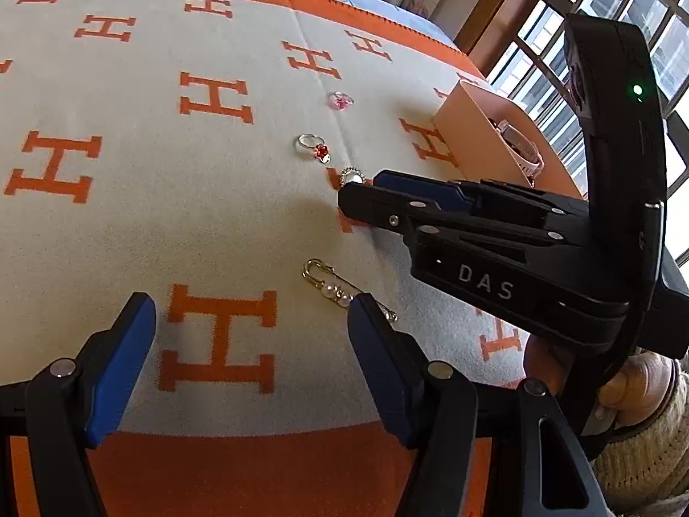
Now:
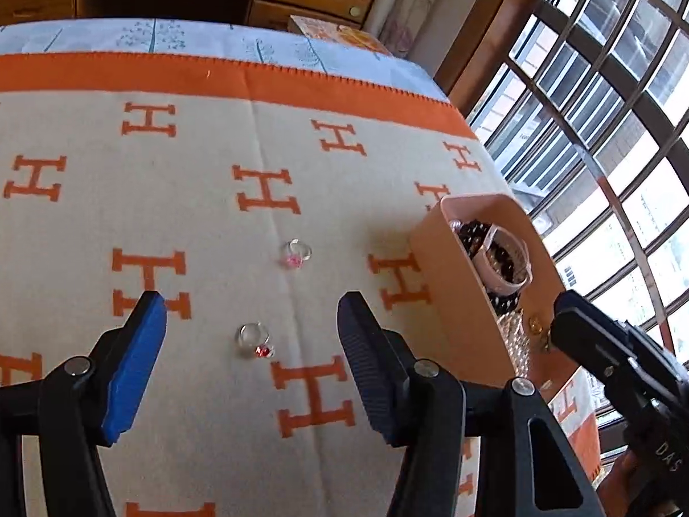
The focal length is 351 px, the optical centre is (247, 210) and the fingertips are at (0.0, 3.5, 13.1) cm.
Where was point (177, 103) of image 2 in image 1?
[231, 0]
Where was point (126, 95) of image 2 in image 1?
out of view
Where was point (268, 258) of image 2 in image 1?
[317, 99]
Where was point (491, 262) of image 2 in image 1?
[506, 143]
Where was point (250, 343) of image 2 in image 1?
[308, 147]
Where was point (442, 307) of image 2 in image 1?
[466, 171]
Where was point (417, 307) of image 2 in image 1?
[446, 165]
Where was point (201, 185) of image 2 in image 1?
[257, 48]
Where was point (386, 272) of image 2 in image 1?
[417, 134]
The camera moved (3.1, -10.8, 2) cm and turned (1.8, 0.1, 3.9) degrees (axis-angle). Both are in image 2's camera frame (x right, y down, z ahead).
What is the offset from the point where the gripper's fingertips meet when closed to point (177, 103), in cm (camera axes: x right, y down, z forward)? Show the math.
Match in image 1: (231, 0)
Lens distortion: too large to triangulate
Estimated depth ≈ 30.0 cm
Right of the camera ≈ -6.3 cm
Down from the camera ≈ -9.6 cm
Offset = (right, down, depth) − fingertips = (-6.3, -9.6, 30.0) − (0.0, 3.5, 13.1) = (-6.3, -13.1, 16.9) cm
Between the fingers? no
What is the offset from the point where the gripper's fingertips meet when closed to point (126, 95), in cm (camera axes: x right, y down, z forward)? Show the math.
Match in image 1: out of view, so can't triangulate
Estimated depth ≈ 29.4 cm
Right of the camera ≈ -11.0 cm
Down from the camera ≈ -10.4 cm
Offset = (right, down, depth) − fingertips = (-11.0, -10.4, 29.4) − (0.0, 3.5, 13.1) = (-11.0, -13.9, 16.3) cm
Between the fingers? no
